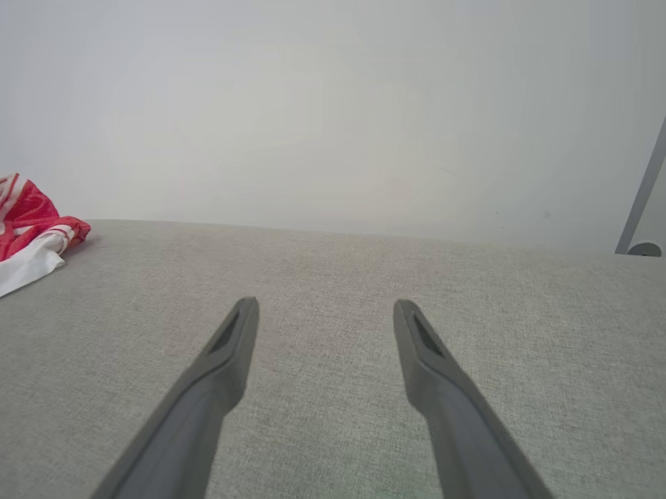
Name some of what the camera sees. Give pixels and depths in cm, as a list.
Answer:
- pale wall [323, 104]: 53.1 cm

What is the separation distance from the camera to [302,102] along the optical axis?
1.774ft

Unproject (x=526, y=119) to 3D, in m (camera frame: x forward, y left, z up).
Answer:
(0.458, -0.250, 0.168)

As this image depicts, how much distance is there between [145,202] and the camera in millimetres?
732

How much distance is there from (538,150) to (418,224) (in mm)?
190

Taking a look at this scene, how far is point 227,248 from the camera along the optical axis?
36.5 cm

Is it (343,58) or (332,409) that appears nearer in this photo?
(332,409)

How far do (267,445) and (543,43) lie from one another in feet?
1.68

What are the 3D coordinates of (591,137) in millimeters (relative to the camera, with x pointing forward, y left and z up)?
(443, -327, 142)

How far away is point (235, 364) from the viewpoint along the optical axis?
79mm

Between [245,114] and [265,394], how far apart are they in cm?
50.8

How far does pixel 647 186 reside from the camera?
461 millimetres

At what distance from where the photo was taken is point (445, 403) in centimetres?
7.3

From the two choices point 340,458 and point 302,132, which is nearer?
point 340,458

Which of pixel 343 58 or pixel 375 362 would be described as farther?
pixel 343 58

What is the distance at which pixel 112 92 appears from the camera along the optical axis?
633 mm

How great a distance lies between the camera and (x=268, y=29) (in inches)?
19.98

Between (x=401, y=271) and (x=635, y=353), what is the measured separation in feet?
0.52
